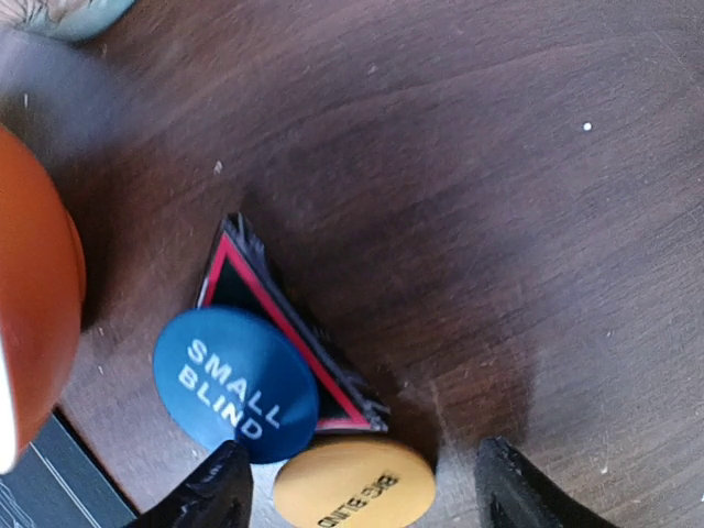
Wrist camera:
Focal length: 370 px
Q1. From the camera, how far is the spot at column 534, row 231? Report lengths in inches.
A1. approx. 3.4 in

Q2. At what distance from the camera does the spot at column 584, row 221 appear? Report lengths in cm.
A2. approx. 8.4 cm

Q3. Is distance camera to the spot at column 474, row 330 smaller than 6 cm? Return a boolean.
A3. false

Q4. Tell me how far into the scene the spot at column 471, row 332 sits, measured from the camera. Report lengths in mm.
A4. approx. 92 mm

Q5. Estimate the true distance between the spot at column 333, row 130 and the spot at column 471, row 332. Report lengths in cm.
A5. approx. 6.2 cm

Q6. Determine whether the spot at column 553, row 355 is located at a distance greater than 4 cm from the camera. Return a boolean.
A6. true

